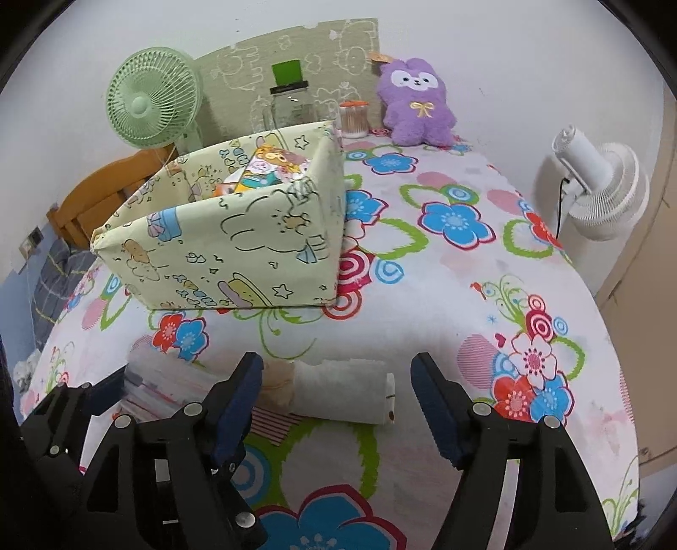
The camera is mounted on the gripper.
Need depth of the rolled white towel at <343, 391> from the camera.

0.132 metres

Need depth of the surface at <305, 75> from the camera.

0.426 metres

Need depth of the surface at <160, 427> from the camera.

0.060 metres

